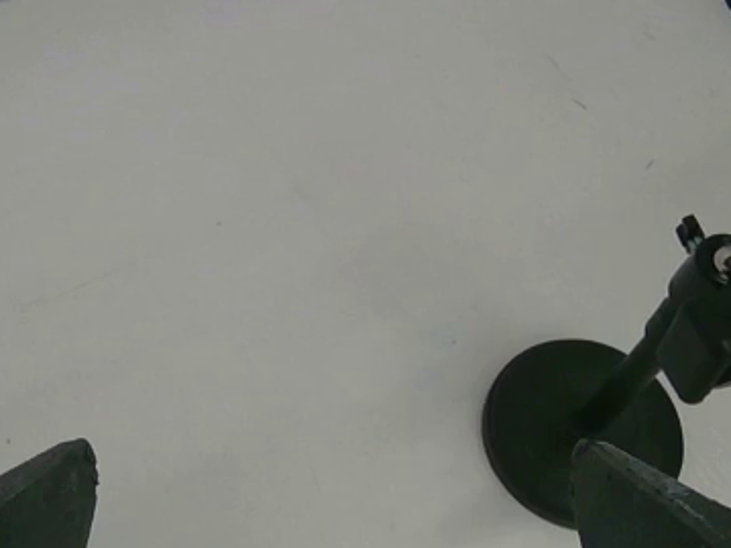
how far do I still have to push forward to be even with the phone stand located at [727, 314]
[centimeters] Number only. 10.2
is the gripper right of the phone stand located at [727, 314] No
